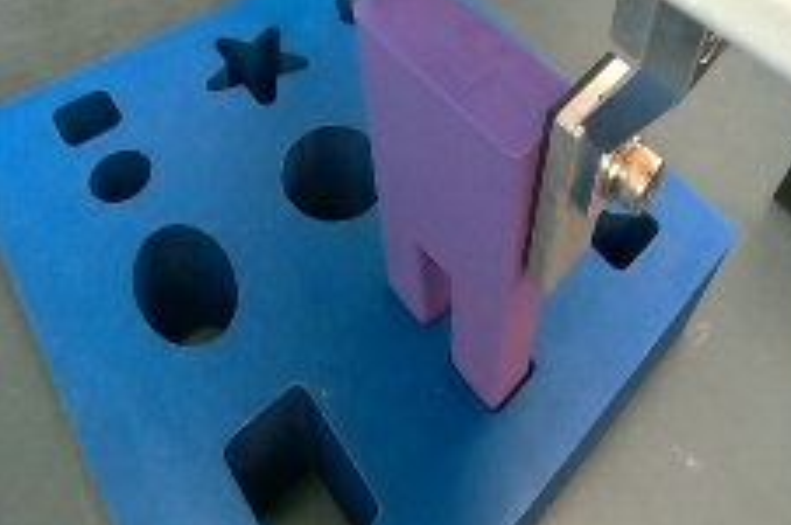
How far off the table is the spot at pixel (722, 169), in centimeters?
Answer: 0.0
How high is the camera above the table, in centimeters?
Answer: 20.7
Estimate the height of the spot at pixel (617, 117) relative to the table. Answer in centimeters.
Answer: 14.2
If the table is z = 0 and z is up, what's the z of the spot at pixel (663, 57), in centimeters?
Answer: 15.5
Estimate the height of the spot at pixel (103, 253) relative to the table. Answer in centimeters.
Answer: 5.2
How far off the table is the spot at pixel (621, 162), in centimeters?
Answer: 13.4
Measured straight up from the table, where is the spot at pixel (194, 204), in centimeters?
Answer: 4.7
